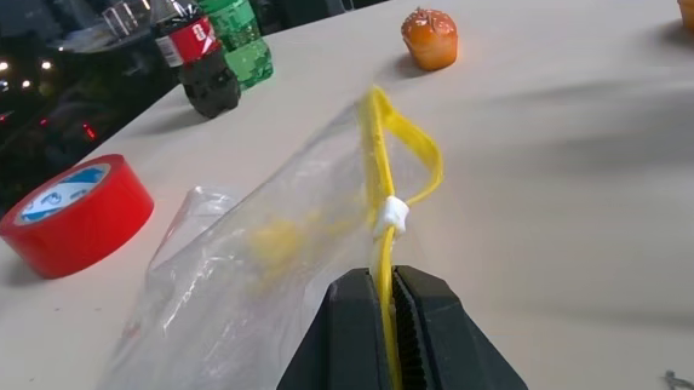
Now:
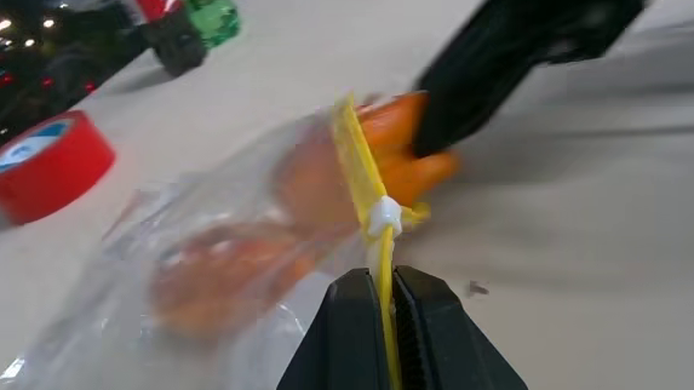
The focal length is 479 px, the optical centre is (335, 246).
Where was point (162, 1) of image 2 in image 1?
[201, 43]
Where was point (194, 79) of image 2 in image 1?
[228, 121]
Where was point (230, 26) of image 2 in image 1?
[264, 68]
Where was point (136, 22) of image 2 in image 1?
[172, 63]
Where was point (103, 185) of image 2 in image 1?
[144, 236]
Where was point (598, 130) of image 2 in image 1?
out of view
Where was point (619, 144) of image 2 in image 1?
out of view
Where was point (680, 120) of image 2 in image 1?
out of view
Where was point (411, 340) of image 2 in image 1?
on the gripper
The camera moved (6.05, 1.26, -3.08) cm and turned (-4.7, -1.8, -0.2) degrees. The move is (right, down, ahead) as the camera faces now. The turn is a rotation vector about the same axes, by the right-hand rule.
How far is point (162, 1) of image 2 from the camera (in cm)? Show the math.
In image 1: (201, 43)
Lens distortion: small
Without the rotation = (201, 43) rotated by (4.7, 1.8, 0.2) degrees = (213, -4)
Disparity in x = 213 - 162 = 51 px
Pixels from centre = 213 - 335 = -122 px
Depth = (focal length · move right - pixels from centre · move ahead) / disparity = (479 · 6.05 - (-122) · (-3.08)) / 51 = (2897.95 - 375.76) / 51 = 2522.19 / 51 = 49.5 cm
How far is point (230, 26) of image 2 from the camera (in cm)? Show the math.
In image 1: (264, 68)
Lens distortion: small
Without the rotation = (264, 68) rotated by (4.7, 1.8, 0.2) degrees = (278, 22)
Disparity in x = 278 - 230 = 48 px
Pixels from centre = 278 - 335 = -57 px
Depth = (focal length · move right - pixels from centre · move ahead) / disparity = (479 · 6.05 - (-57) · (-3.08)) / 48 = (2897.95 - 175.56) / 48 = 2722.39 / 48 = 56.7 cm
